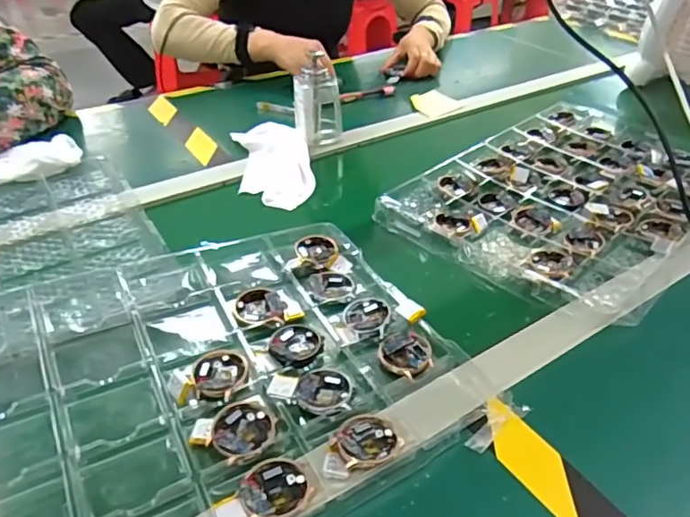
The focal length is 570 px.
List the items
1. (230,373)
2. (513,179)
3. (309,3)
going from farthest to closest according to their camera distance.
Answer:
(309,3) > (513,179) > (230,373)

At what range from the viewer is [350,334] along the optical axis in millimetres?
498

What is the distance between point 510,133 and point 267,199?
1.217 ft

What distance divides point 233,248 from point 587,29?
1111mm

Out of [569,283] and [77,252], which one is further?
[77,252]

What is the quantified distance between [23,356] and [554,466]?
43.9 centimetres

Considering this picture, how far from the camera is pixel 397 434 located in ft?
1.348

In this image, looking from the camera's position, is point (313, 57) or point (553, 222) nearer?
point (553, 222)

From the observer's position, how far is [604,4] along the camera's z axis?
51.67 inches

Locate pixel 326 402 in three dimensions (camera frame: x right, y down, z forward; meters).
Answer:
(-0.014, 0.112, 0.443)

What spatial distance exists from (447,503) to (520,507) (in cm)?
4.9

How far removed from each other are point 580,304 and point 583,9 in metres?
1.092

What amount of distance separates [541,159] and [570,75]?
1.050ft

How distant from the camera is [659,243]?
1.934 ft

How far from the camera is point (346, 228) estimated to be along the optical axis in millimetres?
897

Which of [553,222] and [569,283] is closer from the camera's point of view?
[569,283]

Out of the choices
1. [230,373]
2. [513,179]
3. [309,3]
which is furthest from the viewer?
[309,3]

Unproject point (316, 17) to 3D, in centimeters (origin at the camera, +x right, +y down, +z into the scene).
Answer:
(-5.6, -48.6, 115.3)

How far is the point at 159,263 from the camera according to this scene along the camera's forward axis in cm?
58.6

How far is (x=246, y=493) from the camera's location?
0.372m

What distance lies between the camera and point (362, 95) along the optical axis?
958mm

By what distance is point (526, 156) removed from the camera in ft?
2.541

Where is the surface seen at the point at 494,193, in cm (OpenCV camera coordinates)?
(18.6, -8.0, 69.2)
